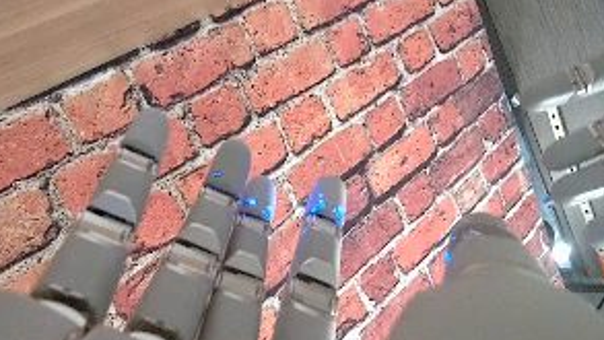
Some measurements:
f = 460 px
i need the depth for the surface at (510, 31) Looks like 83.6 inches.
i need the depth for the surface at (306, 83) Looks like 29.0 inches.
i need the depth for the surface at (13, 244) Looks like 18.3 inches.
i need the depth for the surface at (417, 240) Looks like 32.4 inches.
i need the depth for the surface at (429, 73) Looks like 36.1 inches.
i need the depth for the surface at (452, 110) Looks like 36.9 inches.
